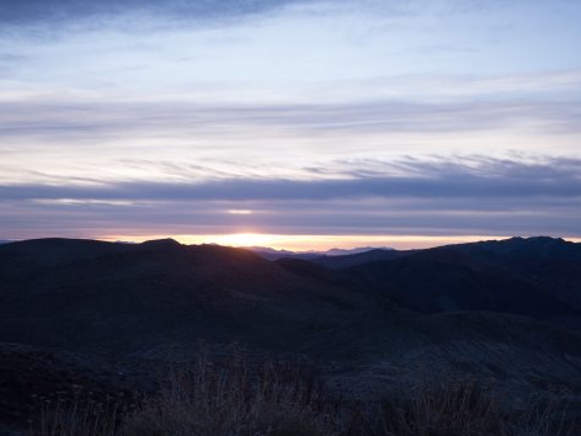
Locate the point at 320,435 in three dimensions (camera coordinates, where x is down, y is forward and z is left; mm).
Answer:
(2205, 8838, -307)

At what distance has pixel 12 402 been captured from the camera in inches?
657

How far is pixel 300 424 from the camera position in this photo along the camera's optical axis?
8.79m

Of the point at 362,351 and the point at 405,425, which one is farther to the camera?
the point at 362,351

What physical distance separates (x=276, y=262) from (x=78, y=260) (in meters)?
16.3

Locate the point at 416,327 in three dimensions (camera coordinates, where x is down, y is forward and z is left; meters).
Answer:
(4.36, 34.71, -5.05)

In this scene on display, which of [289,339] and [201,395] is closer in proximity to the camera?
[201,395]

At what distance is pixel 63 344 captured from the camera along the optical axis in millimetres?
33960

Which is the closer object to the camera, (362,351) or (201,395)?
(201,395)

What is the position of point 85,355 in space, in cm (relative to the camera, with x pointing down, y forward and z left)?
(399, 2553, 595)

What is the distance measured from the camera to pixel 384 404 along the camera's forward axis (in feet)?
35.1

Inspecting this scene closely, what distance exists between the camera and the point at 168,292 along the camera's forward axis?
134ft

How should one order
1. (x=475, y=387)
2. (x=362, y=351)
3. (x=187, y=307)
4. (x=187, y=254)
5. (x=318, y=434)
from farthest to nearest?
1. (x=187, y=254)
2. (x=187, y=307)
3. (x=362, y=351)
4. (x=475, y=387)
5. (x=318, y=434)

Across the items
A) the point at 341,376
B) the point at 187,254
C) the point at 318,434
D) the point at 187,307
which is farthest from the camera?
the point at 187,254

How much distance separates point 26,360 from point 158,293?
65.6 feet

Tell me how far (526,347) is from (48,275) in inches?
959

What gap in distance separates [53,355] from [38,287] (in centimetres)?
2138

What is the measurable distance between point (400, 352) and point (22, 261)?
27.1m

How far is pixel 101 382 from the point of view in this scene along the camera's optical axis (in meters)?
20.7

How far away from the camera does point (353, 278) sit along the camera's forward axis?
6976 centimetres

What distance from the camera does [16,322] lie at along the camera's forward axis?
121ft

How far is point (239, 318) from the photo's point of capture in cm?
3818
